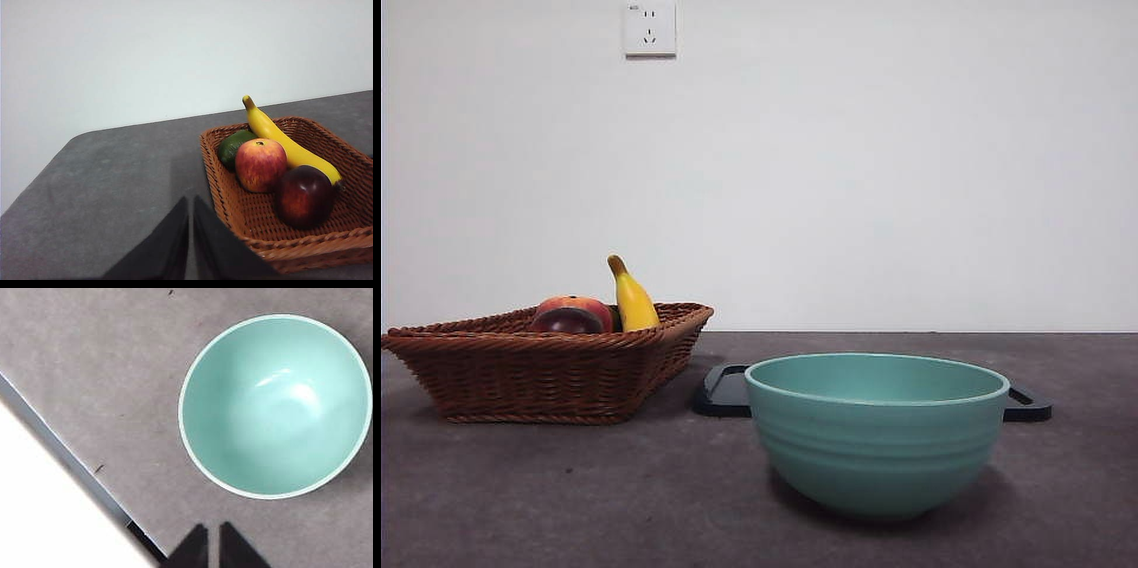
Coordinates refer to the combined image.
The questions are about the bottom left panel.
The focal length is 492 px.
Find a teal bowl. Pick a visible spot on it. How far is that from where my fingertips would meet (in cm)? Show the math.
Where the fingertips would meet: at (215, 539), depth ≈ 12.3 cm
Teal bowl: at (277, 404), depth ≈ 35.2 cm
Forward = object depth − fingertip depth = 35.2 − 12.3 = 22.9 cm
Right of the fingertips ≈ 4.6 cm
Down from the fingertips ≈ -4.2 cm
Straight-line distance = √(forward² + right² + down²) = √(22.9² + 4.6² + (-4.2)²) = 23.7 cm
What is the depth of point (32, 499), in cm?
39.4
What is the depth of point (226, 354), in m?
0.331
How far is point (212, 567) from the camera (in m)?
0.339
